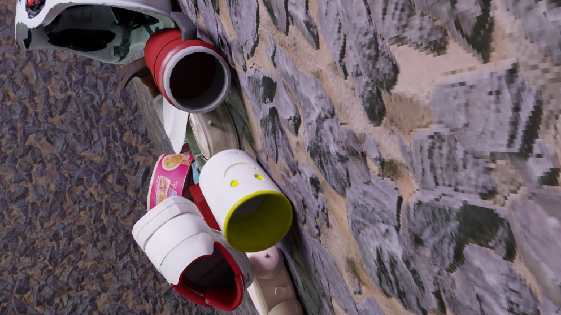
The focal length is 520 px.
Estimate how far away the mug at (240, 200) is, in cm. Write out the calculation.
Opposite edges: (210, 158), (275, 245)
True span parallel to the image plane ≈ 12.9 cm
Span in pixels = √((275 - 210)² + (245 - 158)²) = 109 px
Distance from the camera = focal length · true span / span in pixels = 520 · 12.9 / 109 = 61.5 cm
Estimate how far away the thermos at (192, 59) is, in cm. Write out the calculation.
Opposite edges: (154, 32), (218, 106)
True span parallel to the image plane ≈ 12.6 cm
Span in pixels = √((218 - 154)² + (106 - 32)²) = 98 px
Distance from the camera = focal length · true span / span in pixels = 520 · 12.6 / 98 = 66.9 cm
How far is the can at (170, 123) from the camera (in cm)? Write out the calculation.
Opposite edges: (158, 94), (180, 152)
True span parallel to the image plane ≈ 13.7 cm
Span in pixels = √((180 - 158)² + (152 - 94)²) = 62 px
Distance from the camera = focal length · true span / span in pixels = 520 · 13.7 / 62 = 114.9 cm
